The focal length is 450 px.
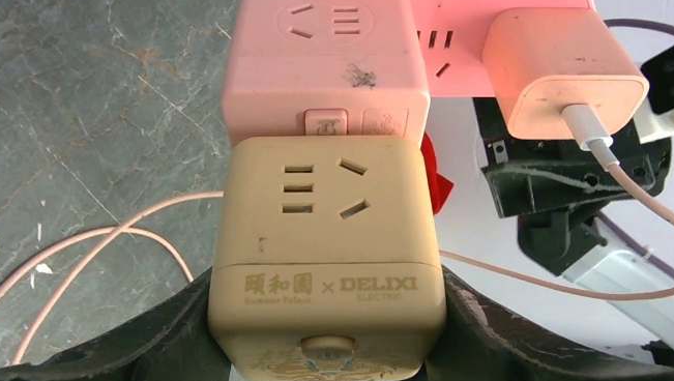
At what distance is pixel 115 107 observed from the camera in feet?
0.787

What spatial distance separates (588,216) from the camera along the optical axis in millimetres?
417

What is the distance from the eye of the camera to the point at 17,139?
19.2 cm

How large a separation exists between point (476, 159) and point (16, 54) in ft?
2.220

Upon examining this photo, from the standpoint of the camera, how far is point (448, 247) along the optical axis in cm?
86.4

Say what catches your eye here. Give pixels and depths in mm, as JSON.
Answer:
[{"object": "beige cube socket", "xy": [327, 238], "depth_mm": 107}, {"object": "pink power block", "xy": [452, 56], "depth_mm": 180}, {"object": "pink cube socket", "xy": [327, 56], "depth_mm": 127}, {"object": "pink charger", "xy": [562, 72], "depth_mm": 143}]

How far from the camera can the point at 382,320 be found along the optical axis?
0.320 feet

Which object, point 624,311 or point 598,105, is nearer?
point 598,105

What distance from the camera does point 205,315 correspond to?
0.320 ft

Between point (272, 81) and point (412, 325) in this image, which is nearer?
point (412, 325)

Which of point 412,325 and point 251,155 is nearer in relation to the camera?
point 412,325

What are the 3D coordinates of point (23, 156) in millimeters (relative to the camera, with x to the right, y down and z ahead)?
(-138, -15, 194)

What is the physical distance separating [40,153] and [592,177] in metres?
0.321

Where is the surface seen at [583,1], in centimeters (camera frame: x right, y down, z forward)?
(9.0, -6.9, 16.5)

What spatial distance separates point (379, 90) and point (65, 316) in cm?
18.9

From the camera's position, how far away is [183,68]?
29.0cm

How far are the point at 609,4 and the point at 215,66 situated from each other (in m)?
0.558

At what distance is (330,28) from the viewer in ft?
0.438
